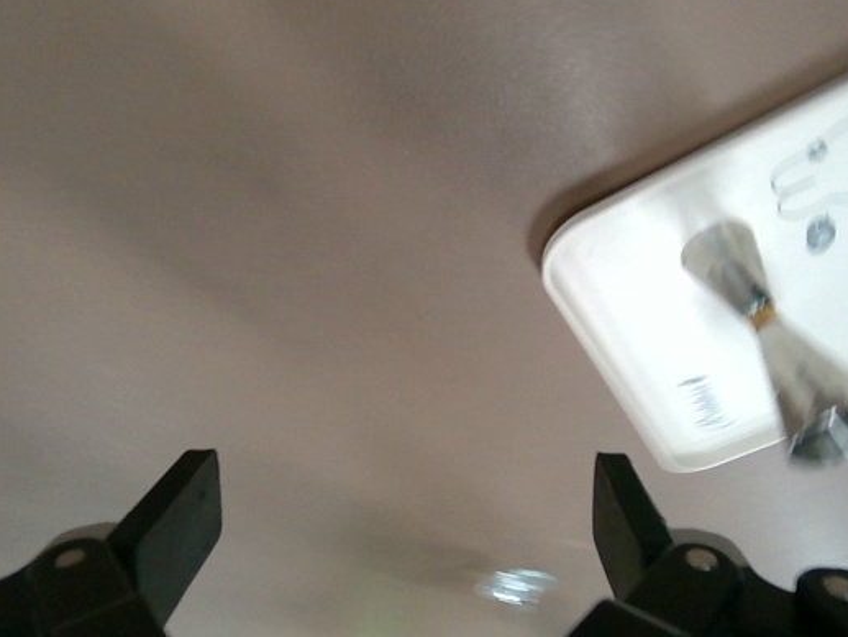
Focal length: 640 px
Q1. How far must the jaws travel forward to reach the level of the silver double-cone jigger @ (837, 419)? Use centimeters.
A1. Approximately 9.7 centimeters

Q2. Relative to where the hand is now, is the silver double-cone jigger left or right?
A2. Right

